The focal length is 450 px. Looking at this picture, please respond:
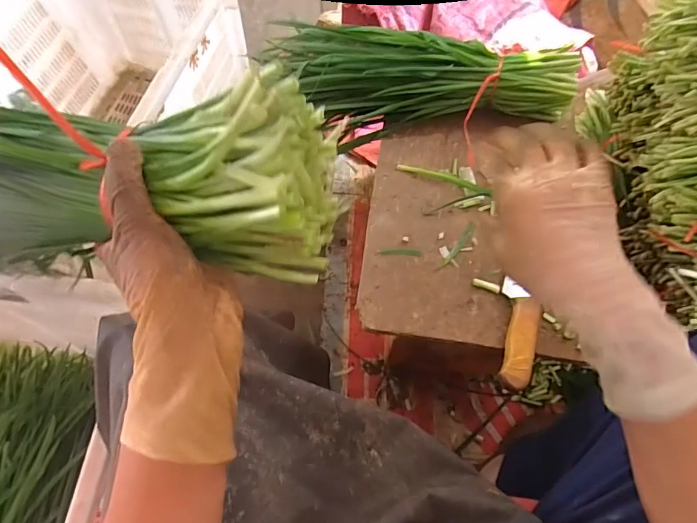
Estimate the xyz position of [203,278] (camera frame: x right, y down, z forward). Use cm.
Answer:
(-8.4, 1.0, 25.9)

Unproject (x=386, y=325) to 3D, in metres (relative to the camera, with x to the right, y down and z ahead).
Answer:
(0.047, 0.080, 0.558)

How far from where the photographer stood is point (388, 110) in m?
0.681

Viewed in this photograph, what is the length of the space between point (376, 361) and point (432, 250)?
1.137 feet

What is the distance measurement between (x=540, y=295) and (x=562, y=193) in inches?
2.74

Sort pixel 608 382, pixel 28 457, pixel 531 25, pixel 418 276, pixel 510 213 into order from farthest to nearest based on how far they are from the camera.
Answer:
pixel 531 25, pixel 28 457, pixel 418 276, pixel 510 213, pixel 608 382

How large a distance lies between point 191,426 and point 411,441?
0.294 m

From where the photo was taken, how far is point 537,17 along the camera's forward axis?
1.016 m

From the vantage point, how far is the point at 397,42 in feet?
2.227

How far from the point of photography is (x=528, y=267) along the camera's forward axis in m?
0.298

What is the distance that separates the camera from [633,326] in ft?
0.851

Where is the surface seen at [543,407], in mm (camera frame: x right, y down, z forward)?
(362, 271, 830)

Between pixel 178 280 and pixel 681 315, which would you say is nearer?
pixel 178 280

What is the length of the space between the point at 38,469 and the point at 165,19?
94.8cm

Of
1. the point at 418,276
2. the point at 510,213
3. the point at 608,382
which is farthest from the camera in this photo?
the point at 418,276

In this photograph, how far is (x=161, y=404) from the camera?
0.238 meters

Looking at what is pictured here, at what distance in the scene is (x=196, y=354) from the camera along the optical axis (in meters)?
0.241

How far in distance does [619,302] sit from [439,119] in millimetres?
500

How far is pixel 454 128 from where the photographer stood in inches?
27.30

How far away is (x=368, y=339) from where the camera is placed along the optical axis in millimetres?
890

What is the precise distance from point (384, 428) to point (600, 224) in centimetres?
29.1

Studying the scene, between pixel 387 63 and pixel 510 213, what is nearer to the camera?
pixel 510 213

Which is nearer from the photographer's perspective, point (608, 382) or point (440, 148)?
point (608, 382)
